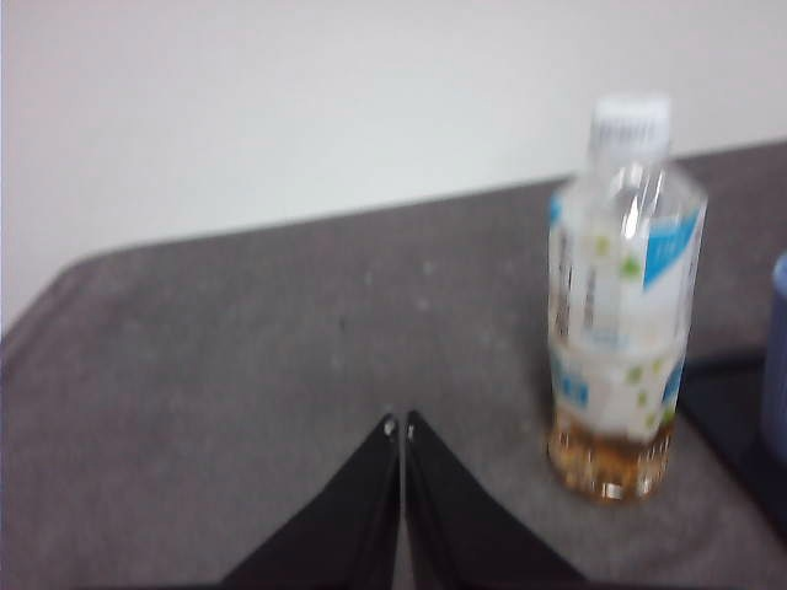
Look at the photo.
**Question:** What does the oolong bottle measure across? Tell me briefly.
**Answer:** 0.061 meters wide.

**Question:** From the camera, how far is the oolong bottle? Tell me briefly.
**Answer:** The oolong bottle sits about 0.229 meters away.

